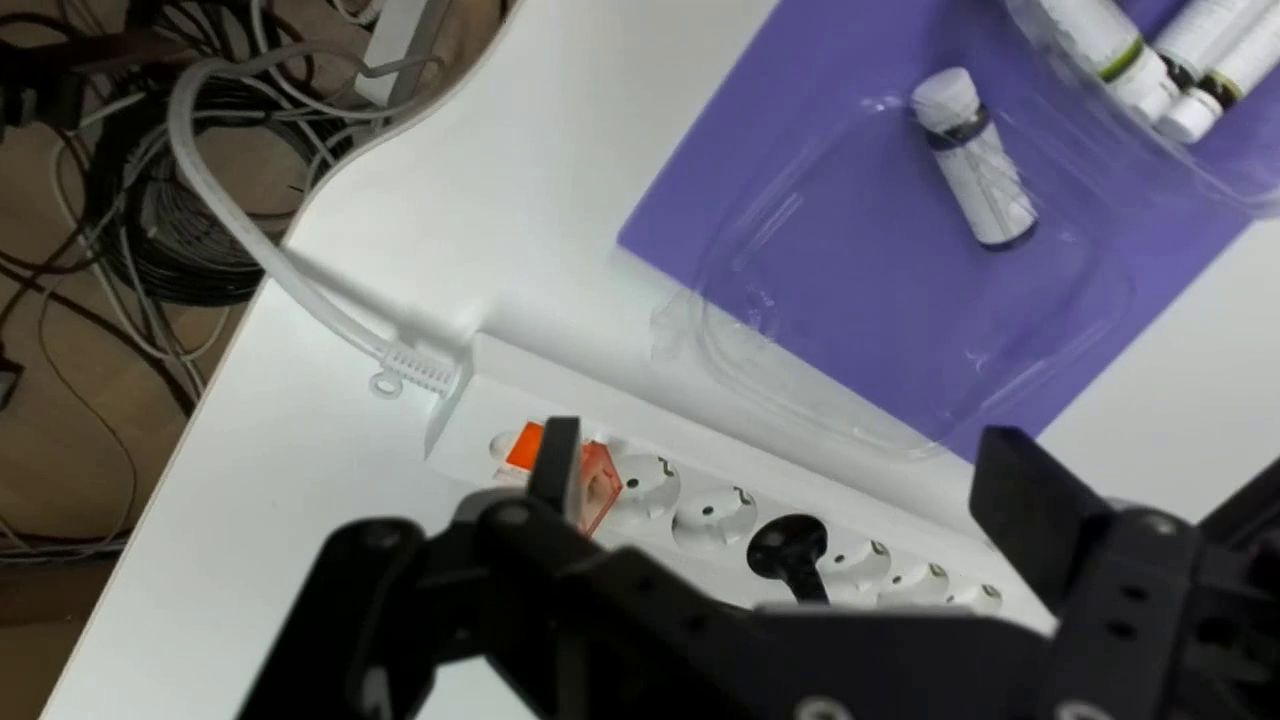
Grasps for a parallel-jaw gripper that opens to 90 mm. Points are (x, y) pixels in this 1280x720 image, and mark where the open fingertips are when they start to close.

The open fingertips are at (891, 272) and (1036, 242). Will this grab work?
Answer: No

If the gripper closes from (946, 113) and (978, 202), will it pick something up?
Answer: No

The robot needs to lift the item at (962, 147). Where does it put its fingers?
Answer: [[917, 193], [1009, 125]]

